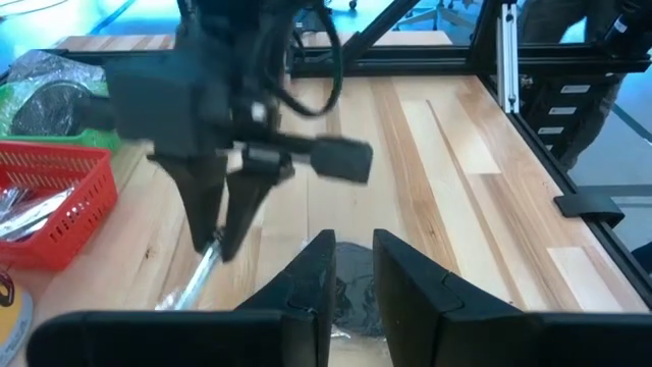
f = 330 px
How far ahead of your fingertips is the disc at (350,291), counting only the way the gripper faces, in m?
Around 0.127 meters.
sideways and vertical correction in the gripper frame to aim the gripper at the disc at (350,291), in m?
0.008 meters right / 0.116 meters down.
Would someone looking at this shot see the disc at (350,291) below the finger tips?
Yes.
